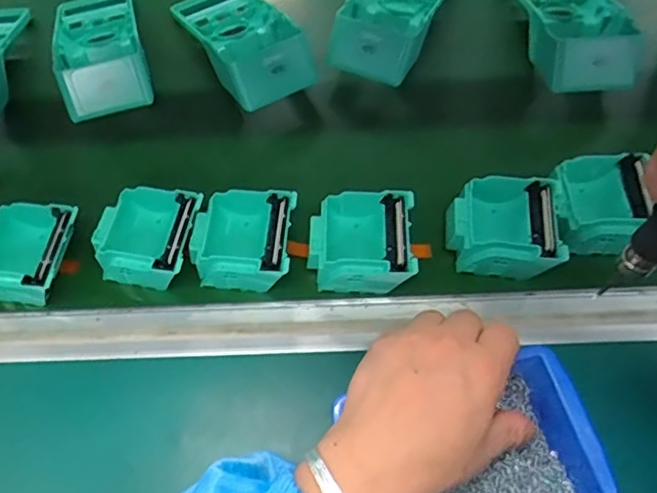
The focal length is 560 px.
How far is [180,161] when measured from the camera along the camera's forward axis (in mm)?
522

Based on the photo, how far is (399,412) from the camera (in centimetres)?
31.0

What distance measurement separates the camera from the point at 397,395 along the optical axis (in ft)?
1.04

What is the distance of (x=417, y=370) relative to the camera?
32.5 centimetres

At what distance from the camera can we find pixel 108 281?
1.446ft

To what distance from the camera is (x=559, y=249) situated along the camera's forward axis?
42.8 cm

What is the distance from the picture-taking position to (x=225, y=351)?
413 mm

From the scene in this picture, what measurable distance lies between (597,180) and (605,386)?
168mm

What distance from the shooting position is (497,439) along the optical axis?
1.132ft

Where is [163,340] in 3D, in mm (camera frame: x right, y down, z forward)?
(-125, 71, 416)

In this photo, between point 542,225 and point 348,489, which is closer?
point 348,489

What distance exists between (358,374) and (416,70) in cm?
33.5

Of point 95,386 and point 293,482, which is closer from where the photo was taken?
point 293,482

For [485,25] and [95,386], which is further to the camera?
[485,25]

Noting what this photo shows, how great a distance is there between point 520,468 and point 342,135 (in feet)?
1.03

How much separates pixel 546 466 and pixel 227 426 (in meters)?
0.21

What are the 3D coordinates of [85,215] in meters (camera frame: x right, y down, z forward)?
(-0.211, -0.027, 0.474)

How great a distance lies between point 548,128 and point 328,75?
0.698ft

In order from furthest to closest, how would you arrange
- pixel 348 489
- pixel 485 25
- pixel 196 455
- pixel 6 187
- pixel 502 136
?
pixel 485 25
pixel 502 136
pixel 6 187
pixel 196 455
pixel 348 489

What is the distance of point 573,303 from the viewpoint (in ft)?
1.46

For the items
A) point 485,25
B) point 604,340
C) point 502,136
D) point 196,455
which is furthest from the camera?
point 485,25

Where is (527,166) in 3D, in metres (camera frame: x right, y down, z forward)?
(0.182, -0.073, 0.530)

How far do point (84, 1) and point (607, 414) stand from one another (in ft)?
2.05
